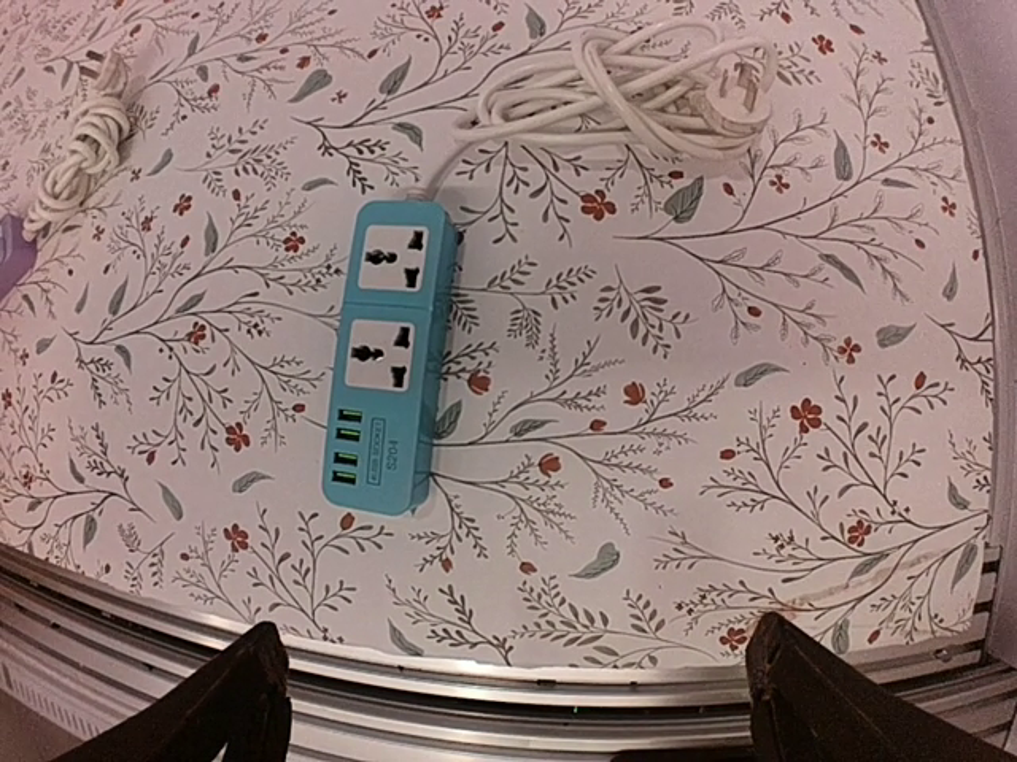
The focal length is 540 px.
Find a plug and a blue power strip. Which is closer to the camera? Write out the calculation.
Plug: pixel (736, 107), depth ~ 23.1 cm
Blue power strip: pixel (386, 377), depth ~ 26.0 cm
Compare the depths: 23.1 < 26.0
Closer: plug
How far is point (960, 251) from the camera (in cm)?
25.7
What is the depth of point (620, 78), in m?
0.26
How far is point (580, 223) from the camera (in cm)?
28.5
